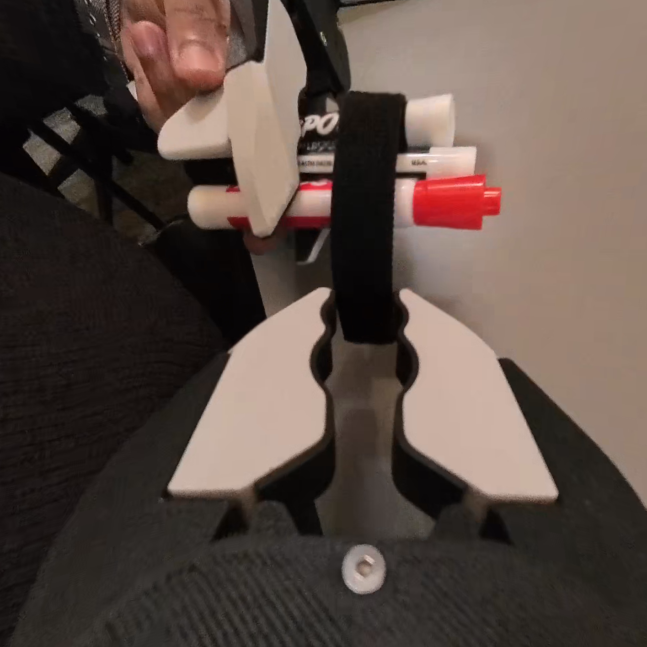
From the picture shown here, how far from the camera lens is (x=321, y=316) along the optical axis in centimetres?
11.3

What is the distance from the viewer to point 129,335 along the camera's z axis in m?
0.204

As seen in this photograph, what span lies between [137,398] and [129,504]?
0.438 feet

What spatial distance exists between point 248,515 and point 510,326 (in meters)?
0.144

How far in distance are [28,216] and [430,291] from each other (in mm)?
225

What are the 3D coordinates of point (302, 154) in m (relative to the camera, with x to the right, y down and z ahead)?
(-0.007, -0.066, 0.144)

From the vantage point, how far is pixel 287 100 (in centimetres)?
13.5

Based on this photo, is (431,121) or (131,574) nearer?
(131,574)

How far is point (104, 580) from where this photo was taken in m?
0.057

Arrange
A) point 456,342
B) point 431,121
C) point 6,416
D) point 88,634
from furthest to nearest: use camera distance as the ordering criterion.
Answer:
1. point 6,416
2. point 431,121
3. point 456,342
4. point 88,634

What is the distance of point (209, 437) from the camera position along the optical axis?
7.7 cm

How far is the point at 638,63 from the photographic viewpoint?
189mm

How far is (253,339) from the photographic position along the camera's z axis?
0.104 metres

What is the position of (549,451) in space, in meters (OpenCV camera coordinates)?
(0.045, 0.025, 0.068)

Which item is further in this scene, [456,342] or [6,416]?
[6,416]

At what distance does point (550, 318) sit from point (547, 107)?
132 millimetres

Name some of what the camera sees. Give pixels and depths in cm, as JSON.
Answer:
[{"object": "pale bench", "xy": [639, 160], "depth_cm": 17.1}, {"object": "black strap", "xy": [362, 207], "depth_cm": 11.3}]

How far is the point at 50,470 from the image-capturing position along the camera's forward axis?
0.158 meters
